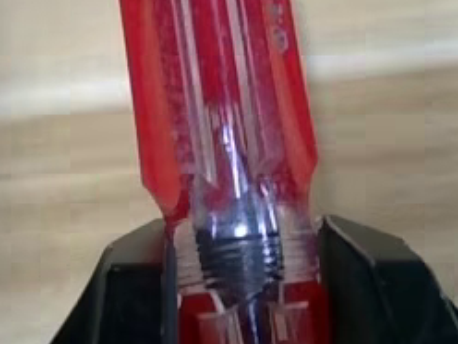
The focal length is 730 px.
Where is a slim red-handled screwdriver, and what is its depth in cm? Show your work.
Location: (207, 37)
Edges: (153, 194), (310, 174)
Apparent size = sqrt((310 - 153)**2 + (194 - 174)**2) = 158 px
Real size ~ 2.3 cm
Depth = focal length * real size / apparent size = 730 * 2.3 / 158 = 10.6 cm
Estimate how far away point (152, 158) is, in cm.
10.7
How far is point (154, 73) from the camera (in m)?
0.11
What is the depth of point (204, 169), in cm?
10.1
